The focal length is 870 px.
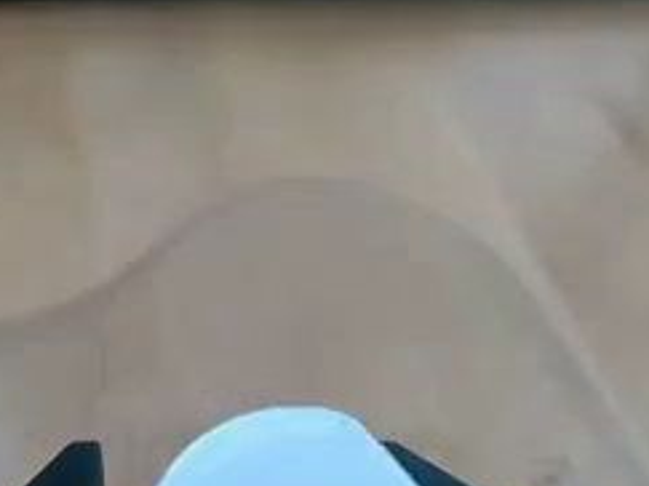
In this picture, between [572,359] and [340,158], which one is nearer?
[572,359]

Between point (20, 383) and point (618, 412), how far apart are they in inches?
6.60

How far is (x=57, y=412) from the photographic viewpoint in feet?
0.712

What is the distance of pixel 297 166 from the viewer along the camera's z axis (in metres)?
0.308

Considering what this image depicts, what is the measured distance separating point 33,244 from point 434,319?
12.4 cm

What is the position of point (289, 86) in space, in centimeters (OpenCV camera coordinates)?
(-1.5, -5.9, 34.1)

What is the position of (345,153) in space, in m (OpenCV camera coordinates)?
(0.006, -0.031, 0.318)

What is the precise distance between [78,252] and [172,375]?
0.174ft

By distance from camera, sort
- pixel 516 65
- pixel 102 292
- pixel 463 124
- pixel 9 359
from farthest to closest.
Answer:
pixel 516 65, pixel 463 124, pixel 102 292, pixel 9 359

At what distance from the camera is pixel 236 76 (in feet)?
1.110

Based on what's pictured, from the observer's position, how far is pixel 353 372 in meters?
0.249

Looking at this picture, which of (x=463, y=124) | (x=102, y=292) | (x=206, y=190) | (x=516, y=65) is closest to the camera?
(x=102, y=292)

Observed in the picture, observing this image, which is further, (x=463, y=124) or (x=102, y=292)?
(x=463, y=124)

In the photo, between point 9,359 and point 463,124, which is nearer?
point 9,359

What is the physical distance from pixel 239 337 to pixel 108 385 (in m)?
0.041

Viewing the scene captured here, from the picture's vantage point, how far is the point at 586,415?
0.256m

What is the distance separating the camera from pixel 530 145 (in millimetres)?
342

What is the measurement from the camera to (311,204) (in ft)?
0.969

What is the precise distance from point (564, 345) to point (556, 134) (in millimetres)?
106

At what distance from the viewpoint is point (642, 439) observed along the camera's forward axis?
0.254 m

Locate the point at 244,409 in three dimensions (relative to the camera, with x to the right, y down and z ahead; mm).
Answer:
(-22, 45, 231)

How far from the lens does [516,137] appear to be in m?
0.345
